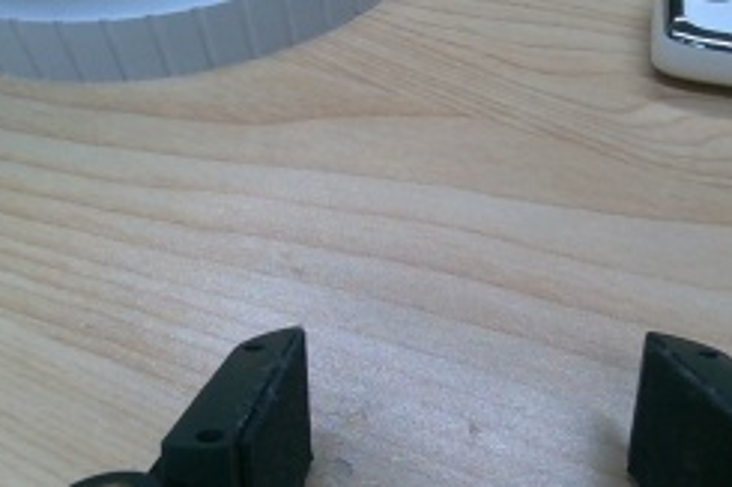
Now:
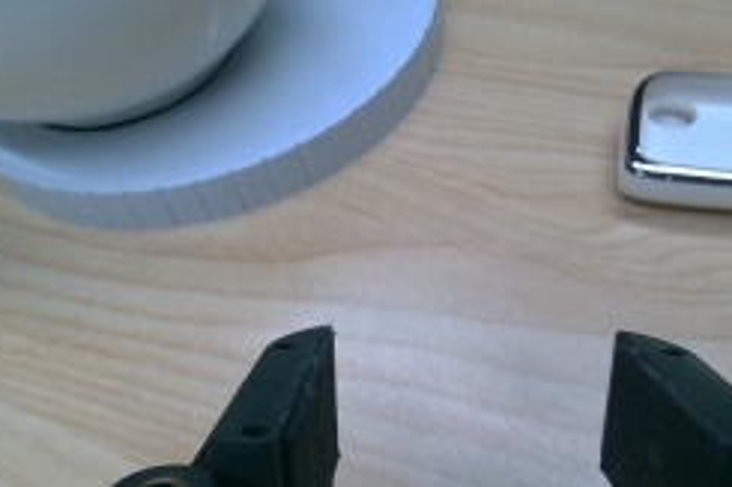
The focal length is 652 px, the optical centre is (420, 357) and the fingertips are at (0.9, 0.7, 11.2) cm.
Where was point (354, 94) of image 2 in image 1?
out of view
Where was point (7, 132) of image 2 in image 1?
out of view
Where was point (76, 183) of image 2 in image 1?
out of view
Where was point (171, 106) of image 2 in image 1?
out of view
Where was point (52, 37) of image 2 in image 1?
out of view
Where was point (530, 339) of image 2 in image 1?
[553, 216]
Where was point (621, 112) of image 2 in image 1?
out of view
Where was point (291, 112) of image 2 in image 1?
out of view
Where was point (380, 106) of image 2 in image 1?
out of view
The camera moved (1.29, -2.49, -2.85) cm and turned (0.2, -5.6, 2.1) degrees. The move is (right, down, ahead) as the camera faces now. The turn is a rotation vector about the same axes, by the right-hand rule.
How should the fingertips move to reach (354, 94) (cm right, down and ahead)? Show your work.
In image 1: out of view, so can't triangulate
Depth by eye ≈ 18.9 cm
Right of the camera = (x − centre x) × depth ÷ focal length = (354 − 420) × 18.9 ÷ 652 = -1.9 cm
Down from the camera = (y − centre y) × depth ÷ focal length = (94 − 357) × 18.9 ÷ 652 = -7.6 cm
From the fingertips = (right, down, depth) − fingertips = (-1.9, -7.6, 18.9) − (0.9, 0.7, 11.2) = (-2.8, -8.3, 7.7) cm
If I closed now, would that point be between the fingertips? no
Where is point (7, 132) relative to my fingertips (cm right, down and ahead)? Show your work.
In image 1: out of view, so can't triangulate
Depth by eye ≈ 19.7 cm
Right of the camera ≈ -12.6 cm
Down from the camera ≈ -6.9 cm
From the fingertips = (right, down, depth) − fingertips = (-12.6, -6.9, 19.7) − (0.9, 0.7, 11.2) = (-13.5, -7.6, 8.5) cm
If I closed now, would that point be between the fingertips? no
